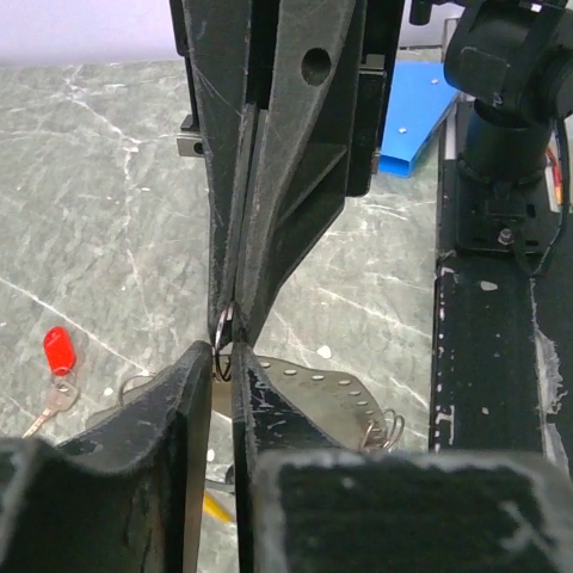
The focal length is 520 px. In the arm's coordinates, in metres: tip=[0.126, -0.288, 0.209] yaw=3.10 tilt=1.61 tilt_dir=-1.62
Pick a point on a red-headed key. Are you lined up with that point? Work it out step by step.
Red-headed key: pixel (59, 349)
Where the gripper would land if it went straight down: (291, 543)
Gap right in the image ~ -0.175 m
Gap up in the image ~ 0.147 m
Image right, in the arm's axes = (cos(yaw), sin(yaw)) = (cos(3.10), sin(3.10)) = (-0.999, 0.042)
Image up, in the arm's axes = (-sin(yaw), cos(yaw)) = (-0.042, -0.999)
Move = gap right * image right + gap up * image up = -0.175 * (-0.999, 0.042) + 0.147 * (-0.042, -0.999) = (0.169, -0.154) m
Target = tip + move = (0.126, -0.288) + (0.169, -0.154) = (0.295, -0.442) m
Length of the move = sqrt(0.169**2 + (-0.154)**2) = 0.229 m
Lined up (within 0.02 m)? 0.229 >= 0.02, so no
